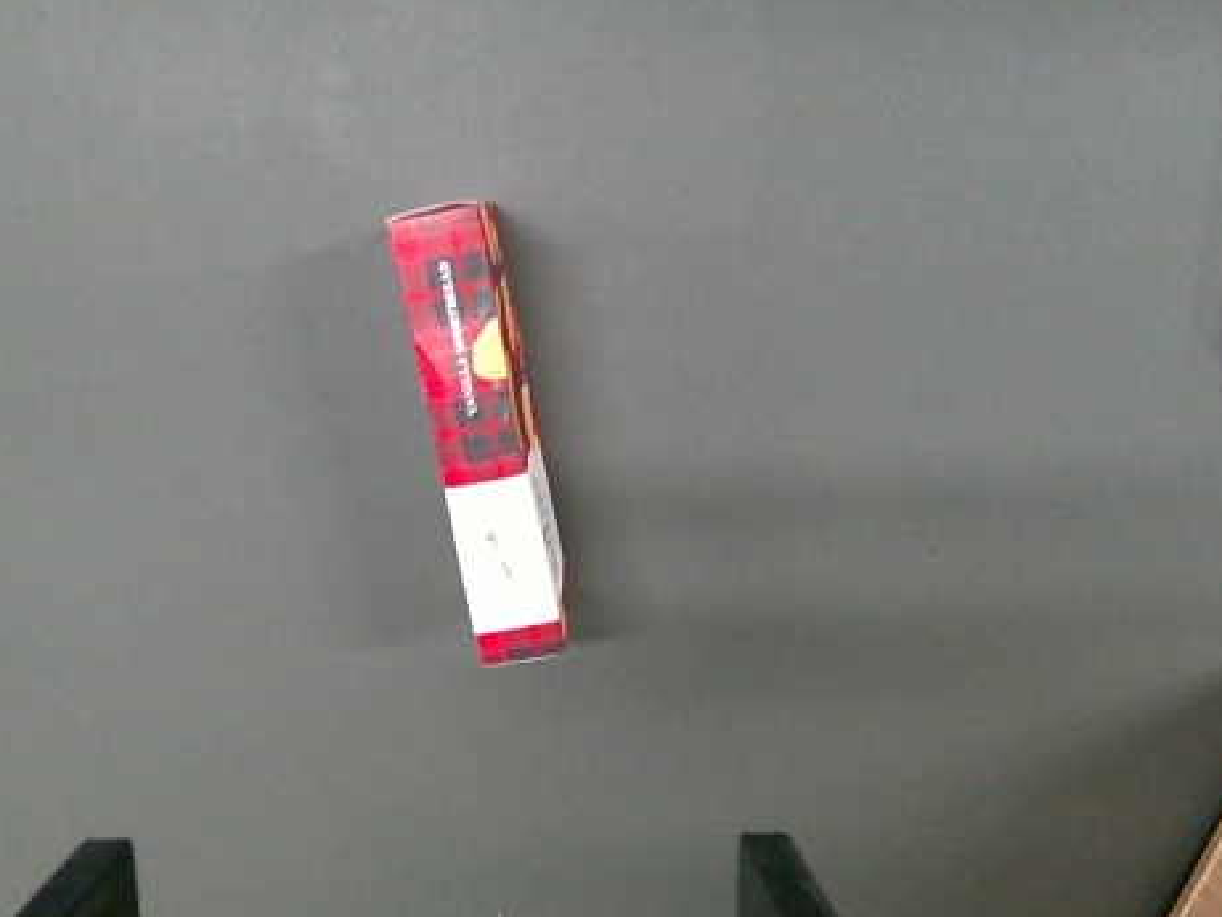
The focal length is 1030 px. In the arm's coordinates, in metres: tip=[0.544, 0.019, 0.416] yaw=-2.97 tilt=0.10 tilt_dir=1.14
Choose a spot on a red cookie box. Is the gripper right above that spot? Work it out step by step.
Red cookie box: at (483, 433)
Where the gripper would land: (514, 455)
Offset right in the image: about -0.015 m
Offset up in the image: about 0.010 m
Image right, in the arm's axes = (cos(yaw), sin(yaw)) = (cos(-2.97), sin(-2.97)) = (-0.985, -0.171)
Image up, in the arm's axes = (-sin(yaw), cos(yaw)) = (0.171, -0.985)
Move = offset right * image right + offset up * image up = -0.015 * (-0.985, -0.171) + 0.010 * (0.171, -0.985) = (0.016, -0.007) m
Goal = tip + move = (0.544, 0.019) + (0.016, -0.007) = (0.560, 0.012) m
Distance to move = sqrt(0.016^2 + (-0.007)^2) = 0.017 m
Lined up (within 0.02 m)? 0.017 < 0.02, so yes
